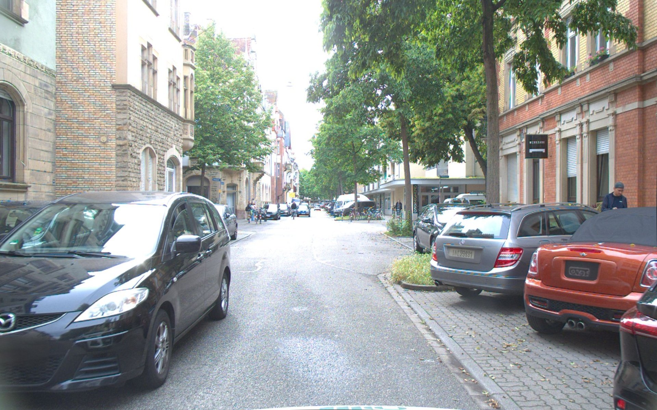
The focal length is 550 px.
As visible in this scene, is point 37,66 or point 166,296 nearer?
point 166,296

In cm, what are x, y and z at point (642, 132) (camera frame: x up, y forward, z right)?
(165, 1383, 773)

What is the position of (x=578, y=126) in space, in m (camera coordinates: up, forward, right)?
(2.20, 17.00, 7.51)

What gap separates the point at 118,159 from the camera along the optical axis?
65.1 ft

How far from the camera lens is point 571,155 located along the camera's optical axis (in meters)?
18.0

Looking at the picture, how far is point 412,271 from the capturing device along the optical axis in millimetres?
10348

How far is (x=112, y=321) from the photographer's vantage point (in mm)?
4231

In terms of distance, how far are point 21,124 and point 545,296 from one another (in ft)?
39.9

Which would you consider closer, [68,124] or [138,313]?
[138,313]

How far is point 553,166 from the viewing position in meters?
18.9

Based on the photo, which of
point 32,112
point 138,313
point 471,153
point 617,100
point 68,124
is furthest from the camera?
point 471,153

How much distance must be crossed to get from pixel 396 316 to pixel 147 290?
3.90 metres

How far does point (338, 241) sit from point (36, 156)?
11299 mm

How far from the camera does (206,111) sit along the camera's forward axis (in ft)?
126

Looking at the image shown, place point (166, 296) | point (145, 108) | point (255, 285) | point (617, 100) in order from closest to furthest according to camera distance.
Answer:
point (166, 296) → point (255, 285) → point (617, 100) → point (145, 108)

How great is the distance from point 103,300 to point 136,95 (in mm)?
17999

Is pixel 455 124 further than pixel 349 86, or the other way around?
pixel 455 124

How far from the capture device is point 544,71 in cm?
1397

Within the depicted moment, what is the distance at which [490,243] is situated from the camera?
25.0ft

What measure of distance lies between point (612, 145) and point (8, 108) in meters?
15.4

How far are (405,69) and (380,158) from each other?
3857cm

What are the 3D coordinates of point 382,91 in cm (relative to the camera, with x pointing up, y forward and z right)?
(481, 2528, 224)

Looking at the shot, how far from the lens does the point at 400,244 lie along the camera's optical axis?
2013 cm
